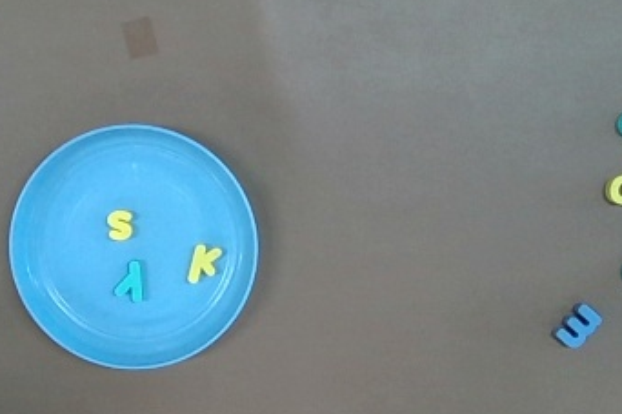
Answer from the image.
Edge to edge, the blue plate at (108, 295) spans 20 centimetres.
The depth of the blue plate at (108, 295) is 59 centimetres.
